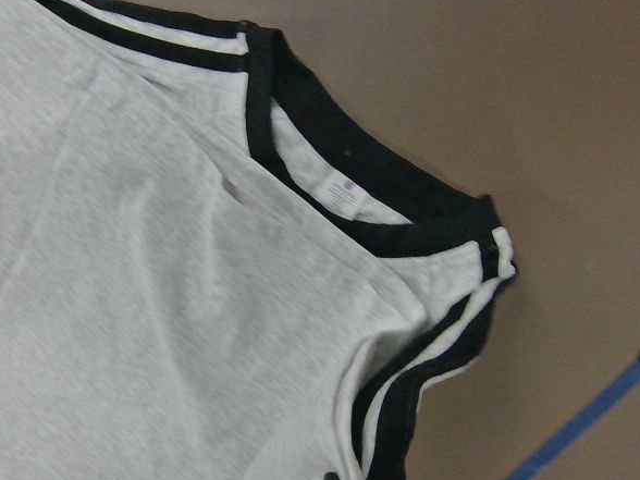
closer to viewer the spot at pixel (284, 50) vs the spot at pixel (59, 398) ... the spot at pixel (284, 50)
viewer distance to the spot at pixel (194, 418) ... 0.342 metres
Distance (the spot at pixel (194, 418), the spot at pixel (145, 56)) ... 0.242 metres
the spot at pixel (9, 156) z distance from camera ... 0.352 metres
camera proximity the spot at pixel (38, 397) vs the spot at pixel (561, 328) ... the spot at pixel (561, 328)
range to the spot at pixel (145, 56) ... 0.322 metres
